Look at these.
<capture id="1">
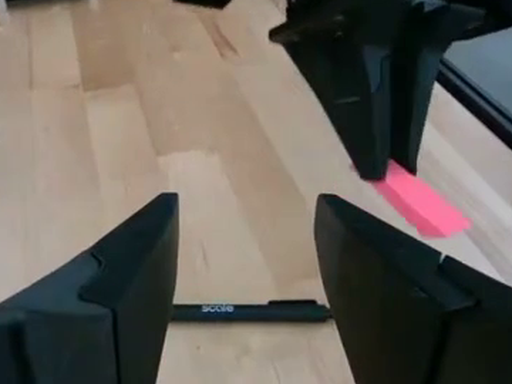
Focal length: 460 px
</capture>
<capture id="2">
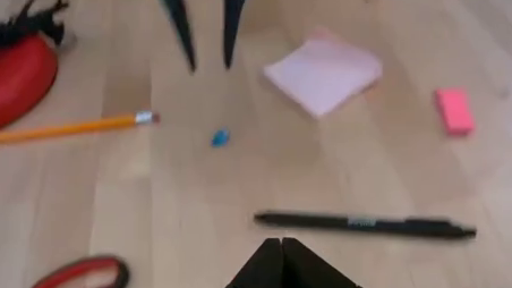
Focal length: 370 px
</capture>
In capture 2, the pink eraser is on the right.
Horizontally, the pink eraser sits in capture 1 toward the right.
